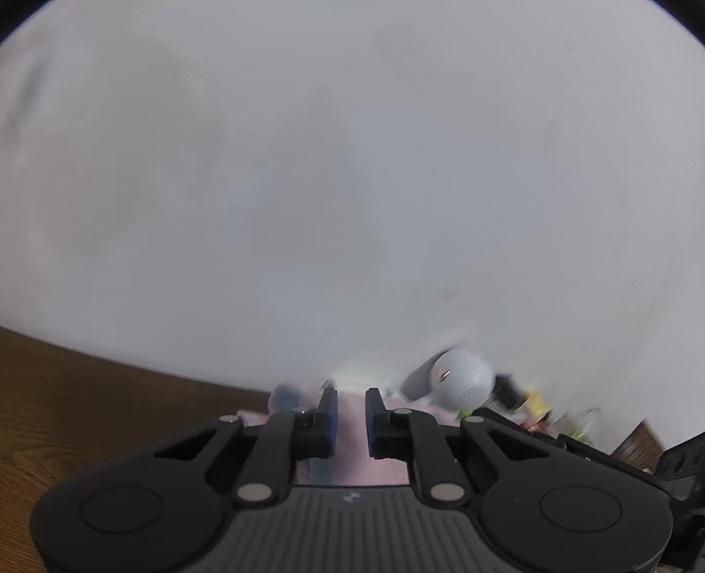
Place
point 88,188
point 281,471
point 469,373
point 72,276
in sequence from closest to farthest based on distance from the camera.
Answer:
point 281,471
point 88,188
point 72,276
point 469,373

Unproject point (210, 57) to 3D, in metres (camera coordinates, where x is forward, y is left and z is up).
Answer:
(0.162, 0.102, 0.188)

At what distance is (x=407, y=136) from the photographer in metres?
0.24

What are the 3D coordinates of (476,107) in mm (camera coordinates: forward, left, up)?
(236, -111, 192)

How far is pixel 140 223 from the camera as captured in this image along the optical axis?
0.732ft

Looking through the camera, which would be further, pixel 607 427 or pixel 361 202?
pixel 607 427

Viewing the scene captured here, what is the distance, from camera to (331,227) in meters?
0.28

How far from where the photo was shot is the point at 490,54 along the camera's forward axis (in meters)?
0.20

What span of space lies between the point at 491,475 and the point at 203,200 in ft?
0.86

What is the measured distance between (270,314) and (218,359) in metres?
0.08

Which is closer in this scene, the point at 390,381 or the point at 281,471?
the point at 281,471

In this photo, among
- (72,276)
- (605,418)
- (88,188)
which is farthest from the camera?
(605,418)

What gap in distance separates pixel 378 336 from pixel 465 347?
14.3 cm

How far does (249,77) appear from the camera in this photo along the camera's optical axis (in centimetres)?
18.2

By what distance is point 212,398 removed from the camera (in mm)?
263

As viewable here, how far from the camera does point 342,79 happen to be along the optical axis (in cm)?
20.1

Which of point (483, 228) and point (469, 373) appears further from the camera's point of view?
point (469, 373)

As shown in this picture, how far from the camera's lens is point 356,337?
373 mm

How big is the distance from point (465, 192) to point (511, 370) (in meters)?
0.36

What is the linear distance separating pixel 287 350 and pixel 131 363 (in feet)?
0.55

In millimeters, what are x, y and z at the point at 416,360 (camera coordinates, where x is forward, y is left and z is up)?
(430, -84, -54)

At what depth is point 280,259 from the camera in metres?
0.29
